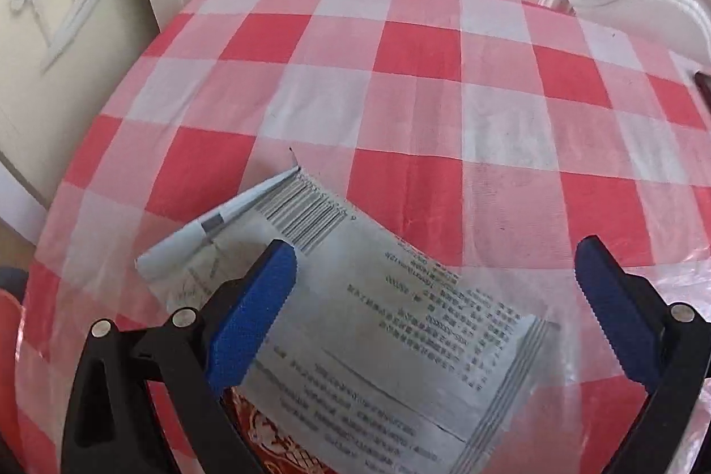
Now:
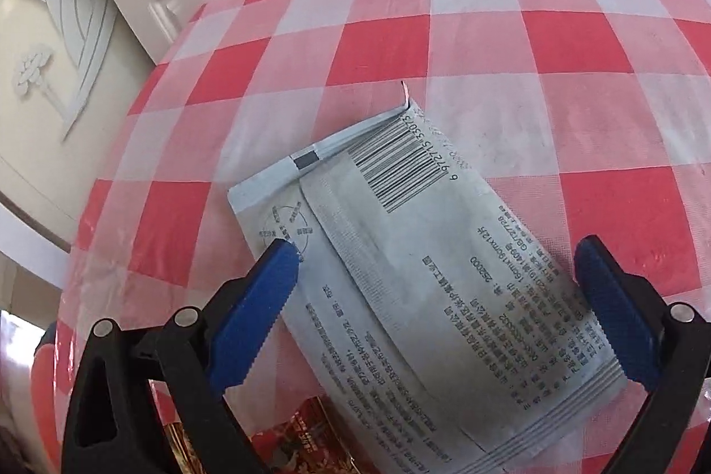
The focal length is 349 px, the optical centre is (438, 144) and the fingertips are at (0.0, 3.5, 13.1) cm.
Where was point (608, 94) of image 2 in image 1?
[594, 121]
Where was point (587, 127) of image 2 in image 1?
[579, 142]
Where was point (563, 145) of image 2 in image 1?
[562, 151]
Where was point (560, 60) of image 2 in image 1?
[560, 90]
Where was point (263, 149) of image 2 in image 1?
[313, 113]
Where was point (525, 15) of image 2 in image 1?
[535, 48]
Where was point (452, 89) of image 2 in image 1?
[481, 95]
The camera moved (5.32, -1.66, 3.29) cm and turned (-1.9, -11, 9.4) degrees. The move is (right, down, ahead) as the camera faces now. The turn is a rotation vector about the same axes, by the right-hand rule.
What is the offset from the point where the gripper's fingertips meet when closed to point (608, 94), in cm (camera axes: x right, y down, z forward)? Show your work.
Same point in image 1: (594, 121)
Lens distortion: large, but it mostly cancels out here
Corrected for the turn = (594, 121) rotated by (1.9, 11, -9.4) degrees = (676, 72)
Disparity in x = 676 − 608 = 68 px
Pixels from centre = 676 − 438 = 238 px
Depth = (focal length × move right − pixels from centre × move ahead) ÷ disparity = (349 × 5.32 − 238 × 3.29) ÷ 68 = (1856.68 − 783.02) ÷ 68 = 1073.66 ÷ 68 = 15.8 cm
Right of the camera ≈ 8.4 cm
Down from the camera ≈ -2.5 cm
From the fingertips = (right, down, depth) − fingertips = (8.4, -2.5, 15.8) − (0.0, 3.5, 13.1) = (8.4, -6.0, 2.7) cm
Between the fingers? no
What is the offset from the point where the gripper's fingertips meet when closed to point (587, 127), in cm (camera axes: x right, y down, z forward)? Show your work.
Same point in image 1: (579, 142)
Lens distortion: small
Corrected for the turn = (579, 142) rotated by (1.9, 11, -9.4) degrees = (661, 98)
Disparity in x = 661 − 587 = 74 px
Pixels from centre = 661 − 438 = 223 px
Depth = (focal length × move right − pixels from centre × move ahead) ÷ disparity = (349 × 5.32 − 223 × 3.29) ÷ 74 = (1856.68 − 733.67) ÷ 74 = 1123.01 ÷ 74 = 15.2 cm
Right of the camera ≈ 7.0 cm
Down from the camera ≈ -0.8 cm
From the fingertips = (right, down, depth) − fingertips = (7.0, -0.8, 15.2) − (0.0, 3.5, 13.1) = (7.0, -4.3, 2.1) cm
Between the fingers? no
